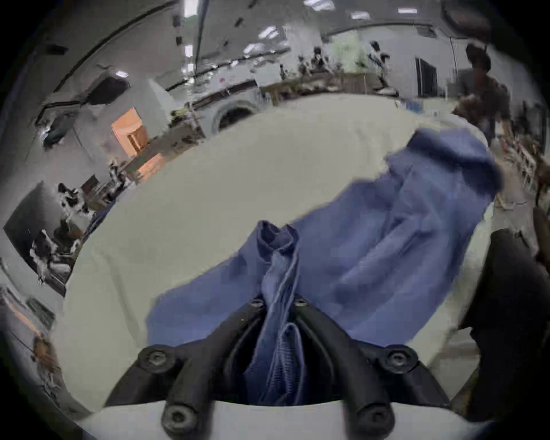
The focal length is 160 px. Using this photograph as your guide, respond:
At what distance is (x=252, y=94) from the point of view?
1.098 m

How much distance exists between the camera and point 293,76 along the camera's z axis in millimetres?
1087

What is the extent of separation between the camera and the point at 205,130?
1.121m

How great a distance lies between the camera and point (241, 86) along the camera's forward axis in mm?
1022

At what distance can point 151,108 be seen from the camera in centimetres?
349.8

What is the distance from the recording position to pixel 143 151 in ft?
3.276

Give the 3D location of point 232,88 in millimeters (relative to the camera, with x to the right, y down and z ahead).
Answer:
(-342, -1064, 1000)

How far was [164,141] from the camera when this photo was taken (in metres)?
1.098

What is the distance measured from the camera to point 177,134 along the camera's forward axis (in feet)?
3.794

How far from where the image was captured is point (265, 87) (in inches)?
43.98
